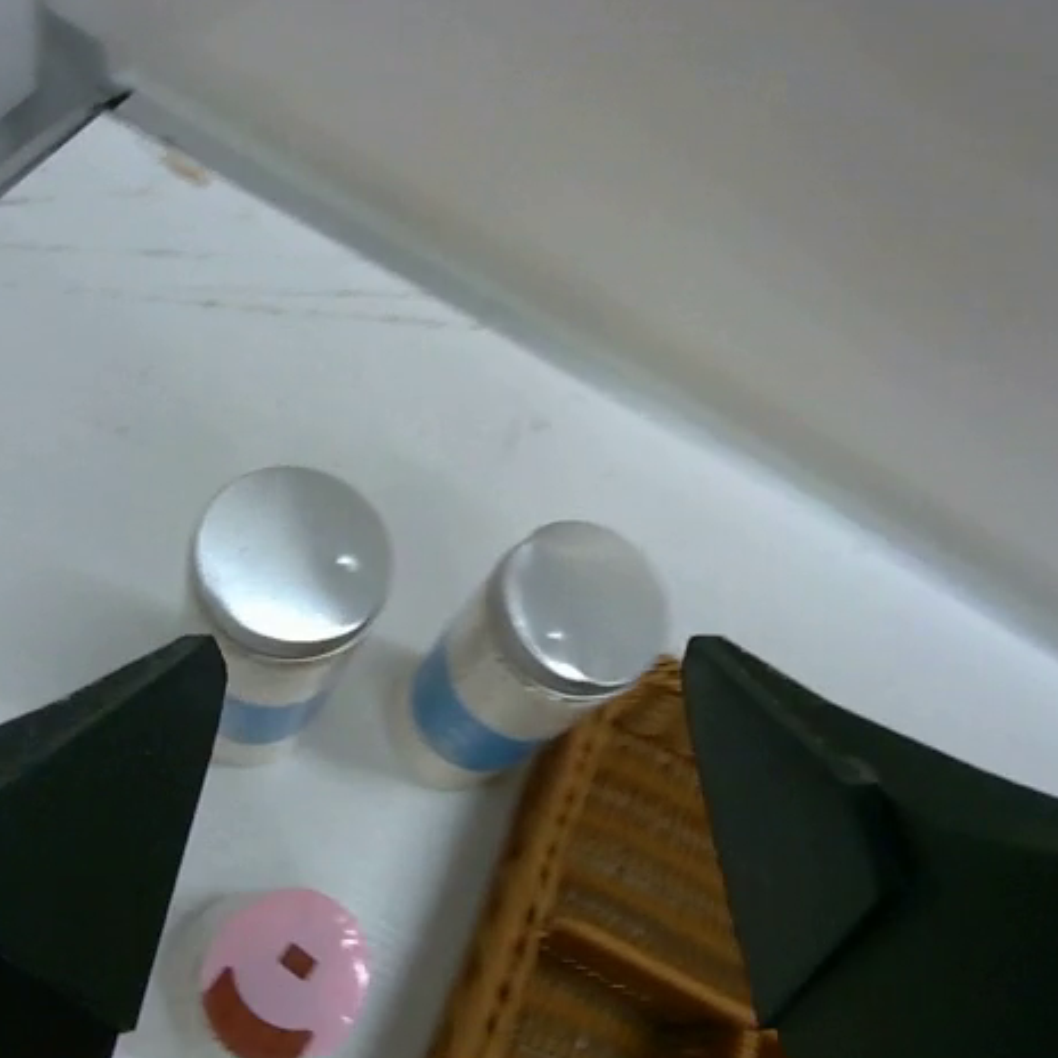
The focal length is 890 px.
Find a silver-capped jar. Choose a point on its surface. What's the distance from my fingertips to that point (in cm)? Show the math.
Where the fingertips would meet: pixel (449, 657), depth: about 14.9 cm
Silver-capped jar: pixel (290, 557), depth: about 25.5 cm
Forward = object depth - fingertip depth = 25.5 - 14.9 = 10.6 cm
Right of the fingertips: about -4.9 cm
Down from the fingertips: about -1.7 cm
Total distance = sqrt(forward^2 + right^2 + down^2) = sqrt(10.6^2 + (-4.9)^2 + (-1.7)^2) = 11.8 cm
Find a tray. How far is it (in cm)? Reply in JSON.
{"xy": [603, 979], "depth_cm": 35.9}
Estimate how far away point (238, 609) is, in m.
0.244
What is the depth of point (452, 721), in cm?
33.0
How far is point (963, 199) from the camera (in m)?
0.389
